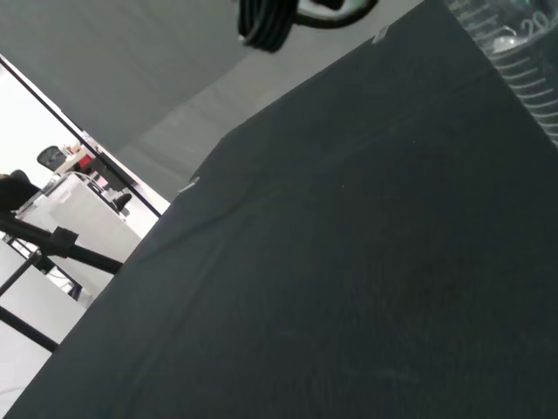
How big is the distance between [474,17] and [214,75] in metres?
1.704

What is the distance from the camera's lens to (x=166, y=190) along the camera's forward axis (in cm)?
229.1

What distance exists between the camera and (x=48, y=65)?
1.949 meters

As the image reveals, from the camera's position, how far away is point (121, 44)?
1784 mm

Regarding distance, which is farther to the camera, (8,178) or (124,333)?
(8,178)

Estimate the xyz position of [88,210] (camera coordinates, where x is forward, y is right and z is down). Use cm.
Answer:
(248.6, -89.5, 0.2)

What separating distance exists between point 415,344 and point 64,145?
6625 mm

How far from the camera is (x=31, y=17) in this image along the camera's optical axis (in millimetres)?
1812

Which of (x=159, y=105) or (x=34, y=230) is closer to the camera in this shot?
(x=34, y=230)

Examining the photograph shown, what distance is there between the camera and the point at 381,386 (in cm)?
23.3

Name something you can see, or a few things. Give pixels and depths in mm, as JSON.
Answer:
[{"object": "grey wall", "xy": [122, 60], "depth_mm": 1833}]

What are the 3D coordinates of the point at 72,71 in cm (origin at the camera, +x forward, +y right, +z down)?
(193.4, -75.0, -50.2)

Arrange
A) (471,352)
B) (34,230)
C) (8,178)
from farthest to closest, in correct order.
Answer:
(8,178)
(34,230)
(471,352)

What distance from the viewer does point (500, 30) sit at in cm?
13.7

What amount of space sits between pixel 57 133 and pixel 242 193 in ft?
20.854

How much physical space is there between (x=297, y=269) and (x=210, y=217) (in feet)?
0.829

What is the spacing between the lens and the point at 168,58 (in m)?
1.774

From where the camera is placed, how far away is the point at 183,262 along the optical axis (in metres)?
0.542
